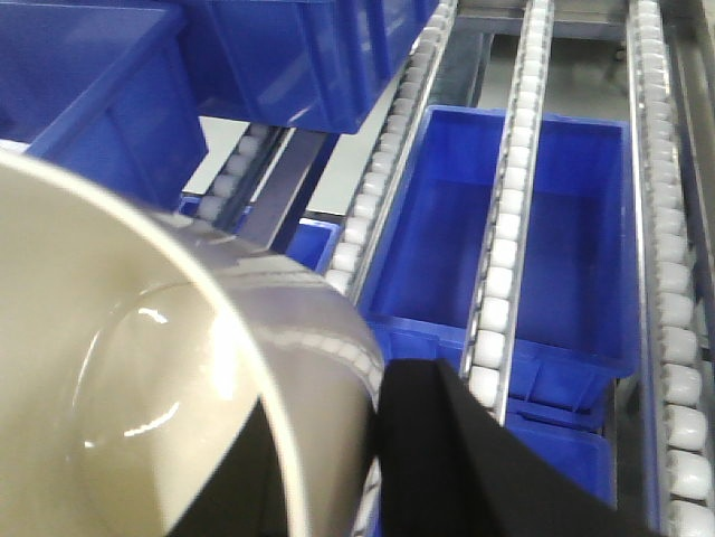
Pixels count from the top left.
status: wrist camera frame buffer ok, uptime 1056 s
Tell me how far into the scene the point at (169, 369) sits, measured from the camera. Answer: ~6.4 inches
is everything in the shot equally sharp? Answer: no, the stuff right up close to the camera is blurry while the area behind it is clearer.
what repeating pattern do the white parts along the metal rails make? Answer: rows of small white rollers
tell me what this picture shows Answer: a big, blurry cream-coloured rounded object and a dark shape sit close to the camera, with blue plastic bins and rails of white rollers behind them.
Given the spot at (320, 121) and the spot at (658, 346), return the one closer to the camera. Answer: the spot at (658, 346)
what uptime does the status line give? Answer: the uptime is 1056 s.
